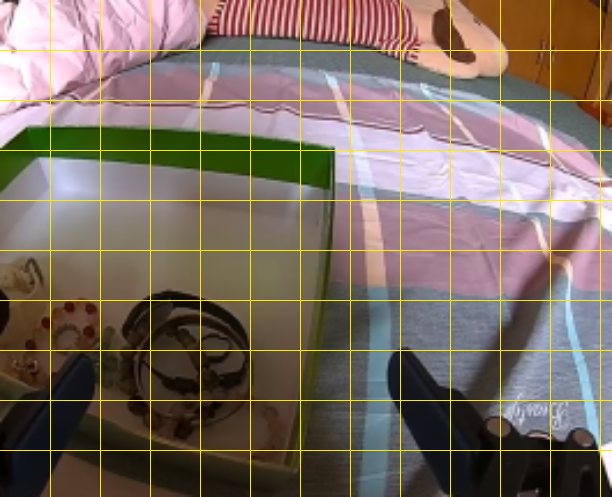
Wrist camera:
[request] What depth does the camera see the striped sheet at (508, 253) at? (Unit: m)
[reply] Approximately 0.298 meters.
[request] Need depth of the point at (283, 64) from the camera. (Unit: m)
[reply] Approximately 0.627 meters.
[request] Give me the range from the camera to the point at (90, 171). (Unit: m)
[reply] Approximately 0.266 meters.
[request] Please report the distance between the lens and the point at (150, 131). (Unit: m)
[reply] Approximately 0.238 meters.
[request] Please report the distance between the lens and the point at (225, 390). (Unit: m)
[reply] Approximately 0.161 meters.
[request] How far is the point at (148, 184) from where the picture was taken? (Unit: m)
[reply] Approximately 0.271 meters.
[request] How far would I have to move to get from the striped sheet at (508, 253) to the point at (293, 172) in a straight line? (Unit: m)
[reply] Approximately 0.216 meters.
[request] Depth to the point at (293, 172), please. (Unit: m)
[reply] Approximately 0.256 meters.
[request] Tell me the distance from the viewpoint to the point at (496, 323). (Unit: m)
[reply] Approximately 0.241 meters.
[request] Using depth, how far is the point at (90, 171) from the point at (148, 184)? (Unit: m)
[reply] Approximately 0.060 meters.
